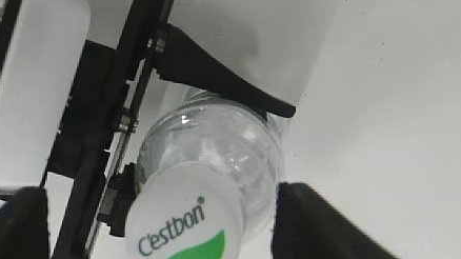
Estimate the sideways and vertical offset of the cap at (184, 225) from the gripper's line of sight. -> Right by 0.6 centimetres, down by 1.1 centimetres
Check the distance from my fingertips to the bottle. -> Approximately 2.8 centimetres
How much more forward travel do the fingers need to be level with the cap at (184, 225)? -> Approximately 1.3 centimetres
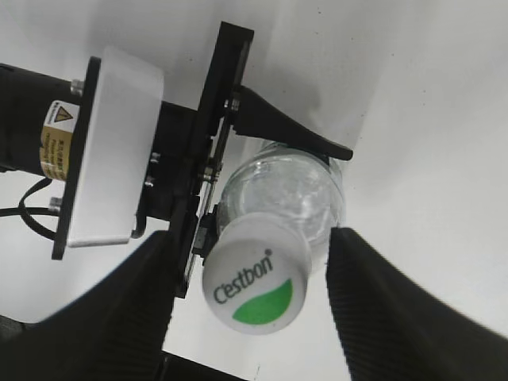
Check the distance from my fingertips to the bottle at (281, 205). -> Approximately 4.1 centimetres
